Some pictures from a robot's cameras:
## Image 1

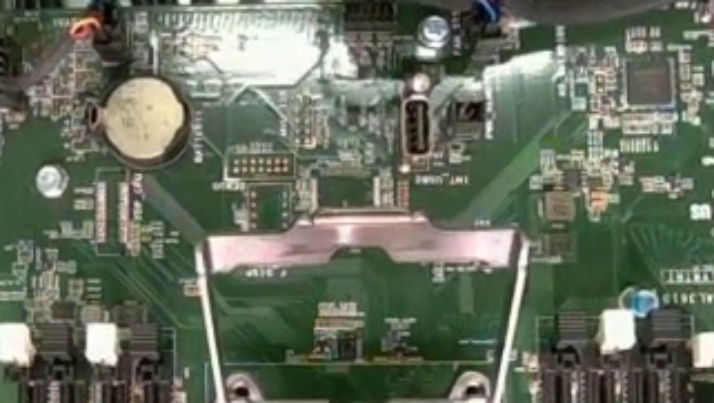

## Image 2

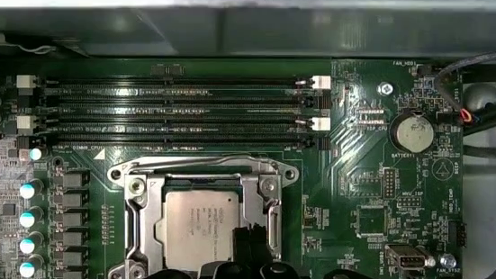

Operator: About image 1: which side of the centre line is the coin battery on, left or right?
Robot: left
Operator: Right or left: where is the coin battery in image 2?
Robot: right
